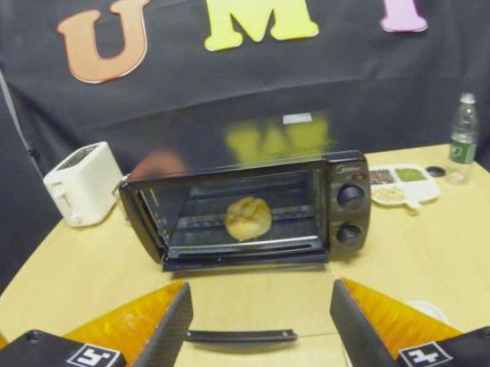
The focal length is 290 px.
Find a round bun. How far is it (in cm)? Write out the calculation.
Position in the image: (246, 214)
Edge pixels: (225, 225), (270, 210)
Span in pixels = sqrt((270 - 225)^2 + (225 - 210)^2) = 47 px
Real span: about 7.9 cm
Distance = focal length * real span / span in pixels = 290 * 7.9 / 47 = 48.7 cm
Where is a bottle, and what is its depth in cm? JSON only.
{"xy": [465, 127], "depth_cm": 48.3}
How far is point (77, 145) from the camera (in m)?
0.798
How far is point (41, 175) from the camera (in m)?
0.753
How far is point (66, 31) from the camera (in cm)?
64.6
